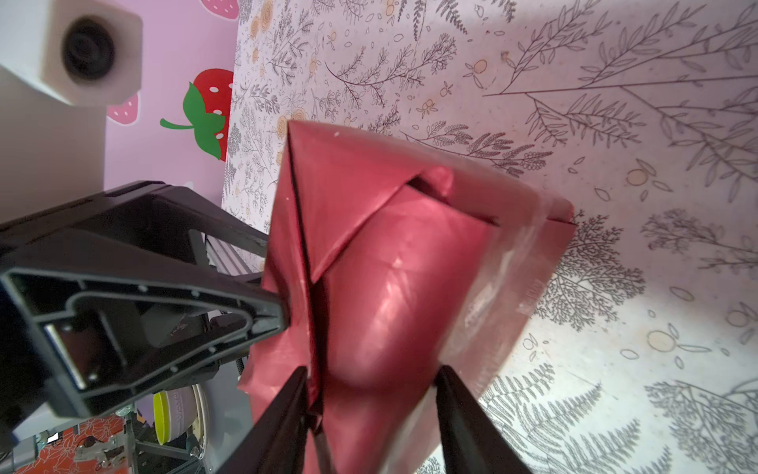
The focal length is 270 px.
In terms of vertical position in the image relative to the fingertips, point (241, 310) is further up.
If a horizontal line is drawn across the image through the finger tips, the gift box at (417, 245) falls above it.
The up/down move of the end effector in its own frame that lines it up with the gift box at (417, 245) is 54 mm up.
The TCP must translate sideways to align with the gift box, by 12 mm to the right.
